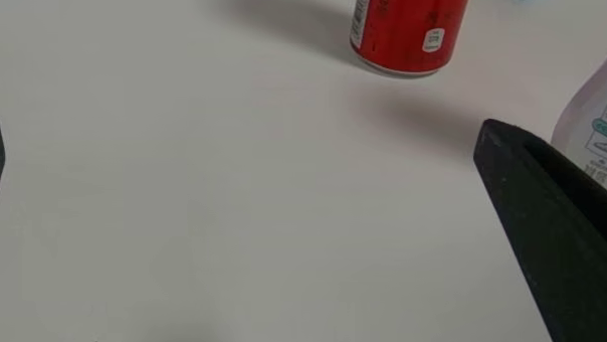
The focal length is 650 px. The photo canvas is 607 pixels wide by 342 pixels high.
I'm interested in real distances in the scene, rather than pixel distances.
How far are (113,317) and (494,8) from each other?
0.339 meters

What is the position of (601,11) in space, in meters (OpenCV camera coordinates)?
(0.193, -0.106, 0.465)

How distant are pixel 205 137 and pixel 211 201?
0.045m

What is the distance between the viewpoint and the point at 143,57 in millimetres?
352

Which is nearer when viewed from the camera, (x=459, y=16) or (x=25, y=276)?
(x=25, y=276)

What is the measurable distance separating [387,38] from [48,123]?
0.601 feet

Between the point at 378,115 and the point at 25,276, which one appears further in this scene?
the point at 378,115

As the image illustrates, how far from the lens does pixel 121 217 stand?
25.7 cm

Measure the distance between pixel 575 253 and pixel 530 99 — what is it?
0.282m

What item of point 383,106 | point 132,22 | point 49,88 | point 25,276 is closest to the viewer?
point 25,276

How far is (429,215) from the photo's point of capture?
11.25 inches

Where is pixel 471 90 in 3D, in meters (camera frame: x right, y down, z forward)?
(0.088, -0.044, 0.367)

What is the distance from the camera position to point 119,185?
0.890 ft

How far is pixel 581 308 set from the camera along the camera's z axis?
10.1cm

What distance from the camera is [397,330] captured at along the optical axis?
9.36 inches

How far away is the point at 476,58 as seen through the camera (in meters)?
0.396

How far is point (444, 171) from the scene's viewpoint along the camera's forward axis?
0.310 meters

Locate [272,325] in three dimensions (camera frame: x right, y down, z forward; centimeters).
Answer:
(-1.2, 5.4, 23.0)

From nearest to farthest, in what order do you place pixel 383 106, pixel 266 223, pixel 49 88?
1. pixel 266 223
2. pixel 49 88
3. pixel 383 106

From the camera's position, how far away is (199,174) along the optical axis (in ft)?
0.934

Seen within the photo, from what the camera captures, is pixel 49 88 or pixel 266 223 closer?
pixel 266 223

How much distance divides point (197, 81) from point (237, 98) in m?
0.025
